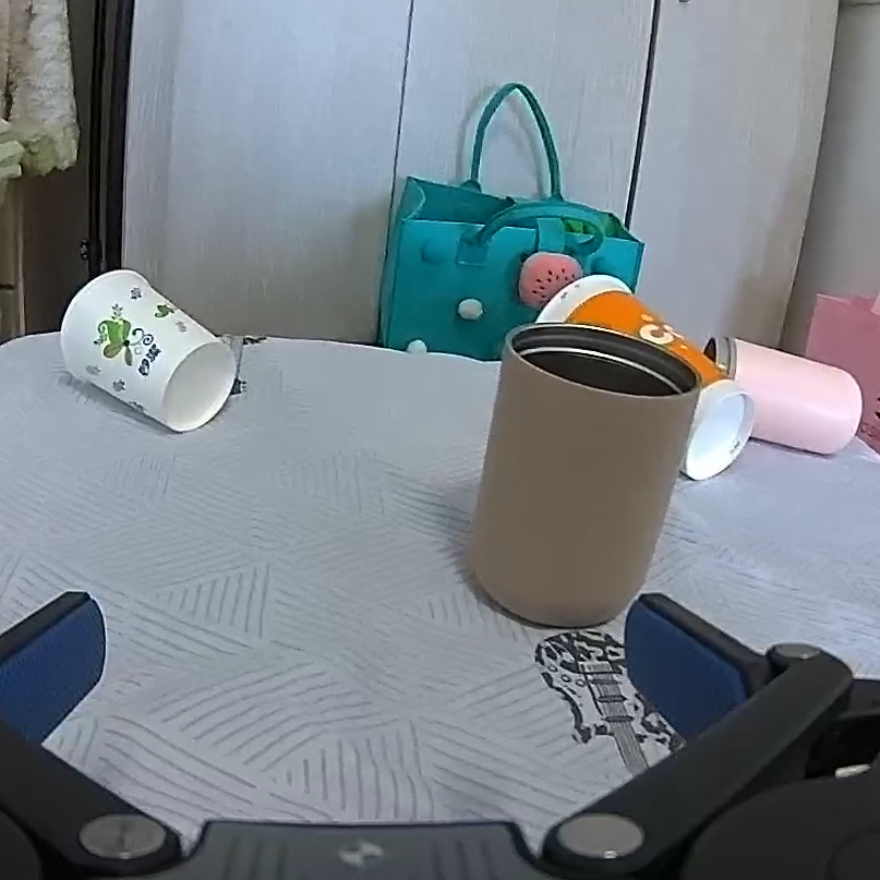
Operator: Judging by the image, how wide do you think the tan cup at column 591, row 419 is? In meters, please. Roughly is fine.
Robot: 0.07m.
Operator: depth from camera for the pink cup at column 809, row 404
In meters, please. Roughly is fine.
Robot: 0.47m.
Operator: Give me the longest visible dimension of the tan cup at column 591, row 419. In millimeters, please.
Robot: 116mm.
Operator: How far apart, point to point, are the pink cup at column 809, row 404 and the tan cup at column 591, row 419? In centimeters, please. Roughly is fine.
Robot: 29cm.
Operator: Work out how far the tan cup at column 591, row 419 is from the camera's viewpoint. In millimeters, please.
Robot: 262mm.
